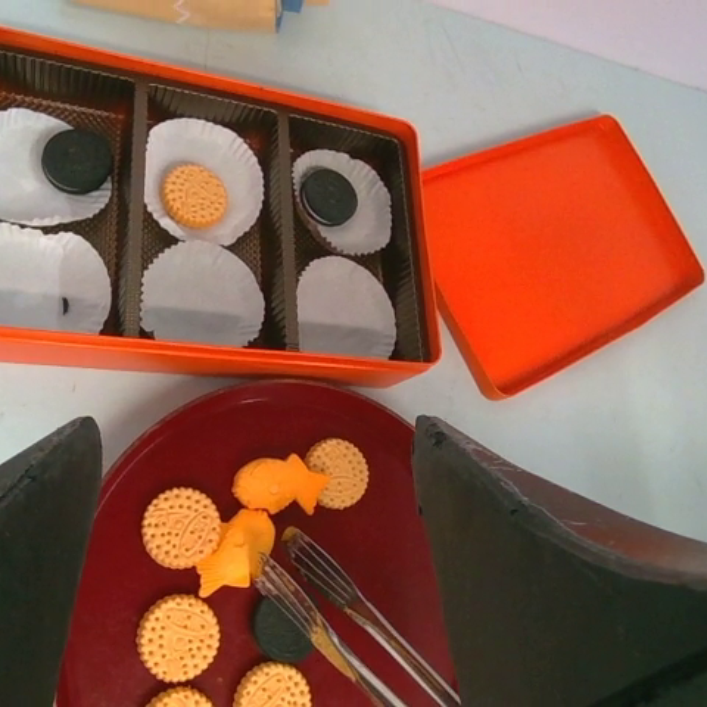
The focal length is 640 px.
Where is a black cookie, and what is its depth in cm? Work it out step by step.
Location: (74, 150)
Edges: (41, 161), (111, 161)
Size in pixels = 111 − 41 = 70 px
Actual size ≈ 4.5 cm
Distance = focal length × actual size / size in pixels = 640 × 4.5 / 70 = 41.1 cm
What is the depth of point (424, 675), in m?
0.421
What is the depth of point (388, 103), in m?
0.566
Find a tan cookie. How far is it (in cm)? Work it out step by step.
Location: (178, 626)
Edges: (147, 668), (208, 607)
Size in pixels = √((208 − 147)² + (668 − 607)²) = 86 px
Actual size ≈ 4.8 cm
Distance = focal length × actual size / size in pixels = 640 × 4.8 / 86 = 35.7 cm
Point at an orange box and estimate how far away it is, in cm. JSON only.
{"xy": [109, 92], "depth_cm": 43.7}
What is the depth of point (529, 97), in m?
0.638
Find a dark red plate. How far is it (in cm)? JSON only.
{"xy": [265, 419], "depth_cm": 43.6}
